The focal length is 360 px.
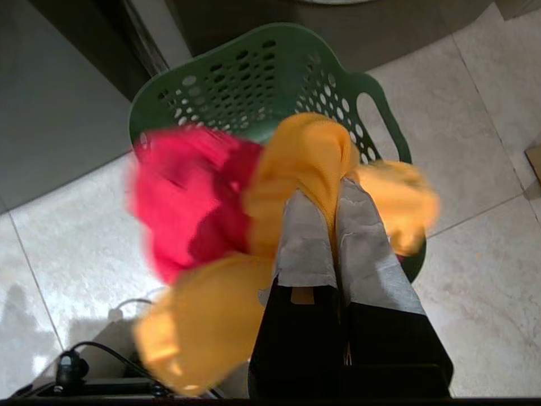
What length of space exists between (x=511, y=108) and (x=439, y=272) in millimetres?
406

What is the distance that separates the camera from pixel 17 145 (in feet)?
1.834

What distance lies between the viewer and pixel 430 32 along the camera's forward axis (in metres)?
0.712

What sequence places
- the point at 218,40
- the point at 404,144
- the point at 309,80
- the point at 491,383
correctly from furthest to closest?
the point at 491,383 → the point at 309,80 → the point at 218,40 → the point at 404,144

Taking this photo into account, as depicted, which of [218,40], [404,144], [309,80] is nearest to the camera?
[404,144]

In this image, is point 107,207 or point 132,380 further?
point 107,207

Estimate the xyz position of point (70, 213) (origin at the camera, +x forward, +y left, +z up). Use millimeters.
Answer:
(750, 395, -22)

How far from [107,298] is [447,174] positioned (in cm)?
74.5

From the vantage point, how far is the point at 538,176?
2.466 feet

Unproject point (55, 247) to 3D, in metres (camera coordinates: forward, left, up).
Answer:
(0.744, 0.420, -0.088)

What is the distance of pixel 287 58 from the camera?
0.539 meters

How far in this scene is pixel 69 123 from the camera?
1.859ft

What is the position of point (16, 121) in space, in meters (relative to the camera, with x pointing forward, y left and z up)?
(0.508, 0.336, 0.108)

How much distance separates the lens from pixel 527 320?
28.94 inches

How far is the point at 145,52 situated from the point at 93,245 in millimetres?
423

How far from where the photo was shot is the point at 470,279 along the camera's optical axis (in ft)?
2.435

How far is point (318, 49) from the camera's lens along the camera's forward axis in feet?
1.582

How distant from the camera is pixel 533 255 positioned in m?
0.746

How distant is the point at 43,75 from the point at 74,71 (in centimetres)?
3.4

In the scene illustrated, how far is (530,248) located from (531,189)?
0.429 ft

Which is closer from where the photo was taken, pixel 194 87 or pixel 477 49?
pixel 194 87

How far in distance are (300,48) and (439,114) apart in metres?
0.427
